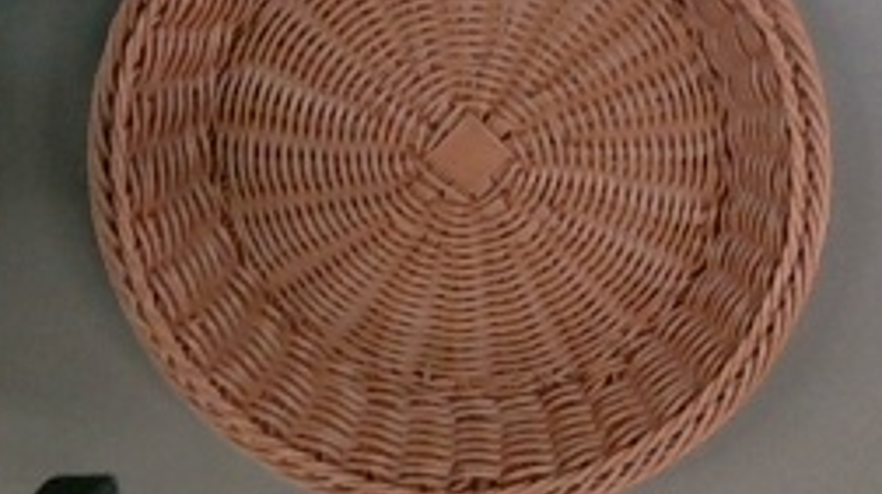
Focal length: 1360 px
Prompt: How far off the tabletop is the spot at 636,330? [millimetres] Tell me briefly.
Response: It's 19 mm up.

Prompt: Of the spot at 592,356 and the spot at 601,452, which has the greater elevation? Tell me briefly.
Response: The spot at 601,452 is higher.

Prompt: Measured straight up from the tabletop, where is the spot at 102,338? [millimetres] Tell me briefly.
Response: Its height is 0 mm.

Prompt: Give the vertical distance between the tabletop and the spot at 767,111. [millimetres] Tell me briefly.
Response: It's 43 mm up.

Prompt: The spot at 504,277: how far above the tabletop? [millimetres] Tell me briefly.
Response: It's 18 mm up.

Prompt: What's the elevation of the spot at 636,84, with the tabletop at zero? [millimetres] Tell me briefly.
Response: Its height is 17 mm.

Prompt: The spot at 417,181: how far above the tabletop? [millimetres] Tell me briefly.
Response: It's 17 mm up.

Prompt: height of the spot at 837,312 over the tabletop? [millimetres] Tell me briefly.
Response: It's 0 mm up.

